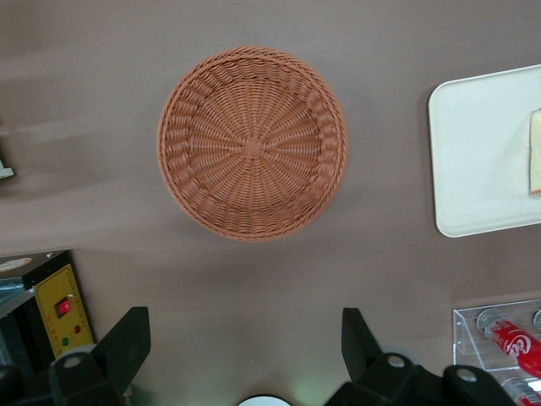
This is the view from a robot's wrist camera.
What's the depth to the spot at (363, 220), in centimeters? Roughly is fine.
59 centimeters

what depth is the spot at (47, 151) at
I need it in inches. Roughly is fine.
22 inches

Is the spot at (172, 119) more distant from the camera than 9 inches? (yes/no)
Yes

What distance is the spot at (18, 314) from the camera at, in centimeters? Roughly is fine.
47 centimeters

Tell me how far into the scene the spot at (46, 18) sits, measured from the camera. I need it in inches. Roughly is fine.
20 inches

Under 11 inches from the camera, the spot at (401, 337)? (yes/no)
No

